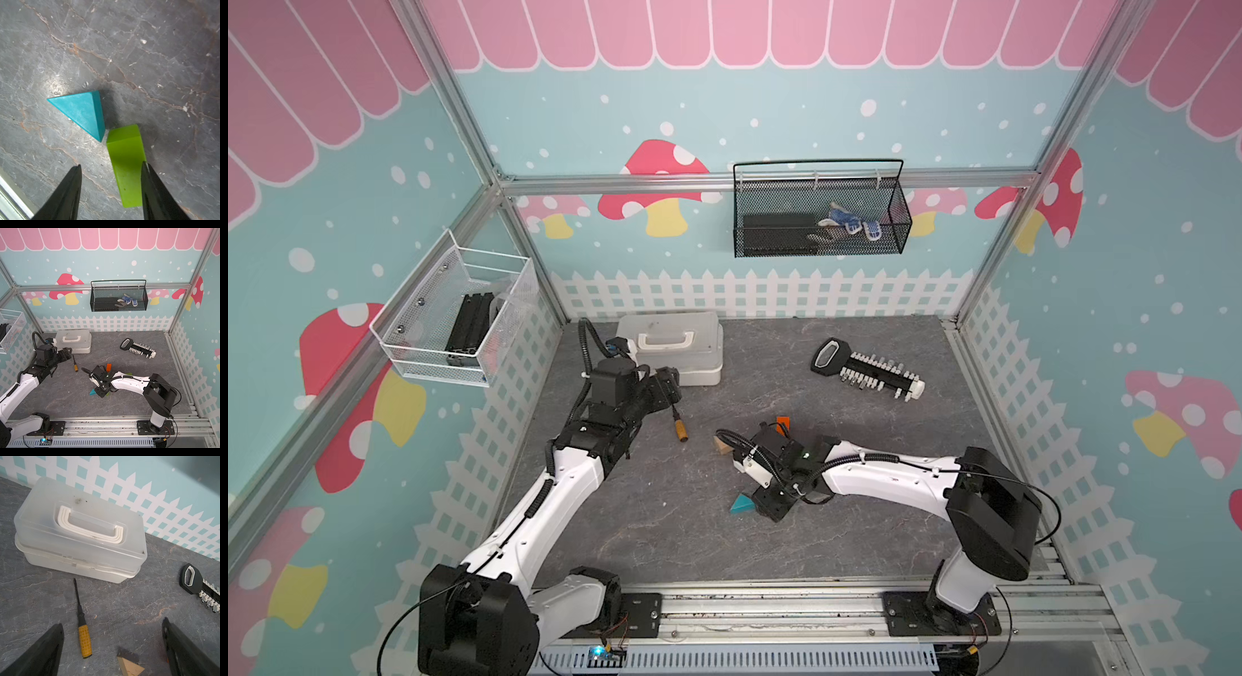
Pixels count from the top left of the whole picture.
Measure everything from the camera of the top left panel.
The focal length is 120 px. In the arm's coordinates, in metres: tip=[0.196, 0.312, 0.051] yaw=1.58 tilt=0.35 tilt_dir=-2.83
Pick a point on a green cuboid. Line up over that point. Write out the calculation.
Green cuboid: pixel (126, 163)
Where the gripper would land: (114, 168)
Offset right in the image ≈ 0.010 m
Offset up in the image ≈ 0.005 m
Image right, in the arm's axes = (cos(yaw), sin(yaw)) = (cos(1.58), sin(1.58)) = (-0.009, 1.000)
Image up, in the arm's axes = (-sin(yaw), cos(yaw)) = (-1.000, -0.009)
Move = offset right × image right + offset up × image up = 0.010 × (-0.009, 1.000) + 0.005 × (-1.000, -0.009) = (-0.005, 0.010) m
New position = tip + move = (0.196, 0.312) + (-0.005, 0.010) = (0.191, 0.322) m
Distance to move = √((-0.005)² + 0.010²) = 0.011 m
Lined up before the move (within 0.02 m)? 0.011 < 0.02, so yes
